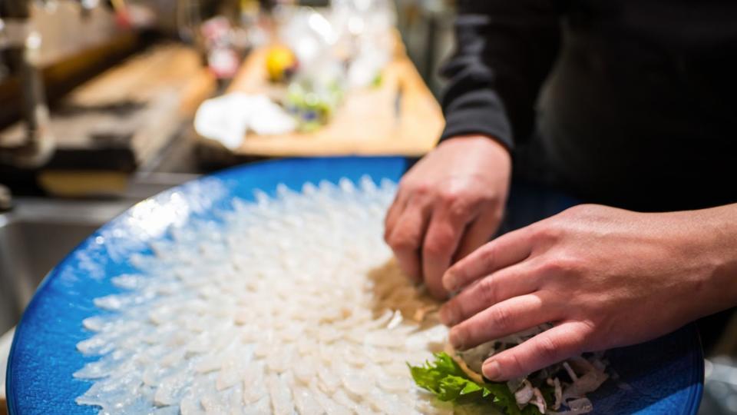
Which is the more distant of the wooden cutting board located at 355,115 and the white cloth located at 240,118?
Farther: the wooden cutting board
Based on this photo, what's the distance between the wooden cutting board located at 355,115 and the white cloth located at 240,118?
Around 24.7 cm, point to point.
